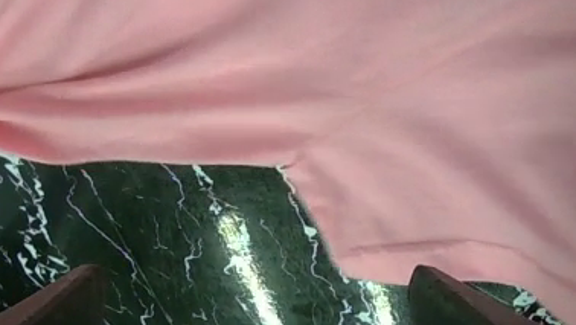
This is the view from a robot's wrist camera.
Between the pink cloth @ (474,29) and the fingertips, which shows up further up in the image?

the pink cloth @ (474,29)

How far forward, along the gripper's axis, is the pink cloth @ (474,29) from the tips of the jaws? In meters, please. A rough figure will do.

0.11

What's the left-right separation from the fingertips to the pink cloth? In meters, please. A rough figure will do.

right: 0.08

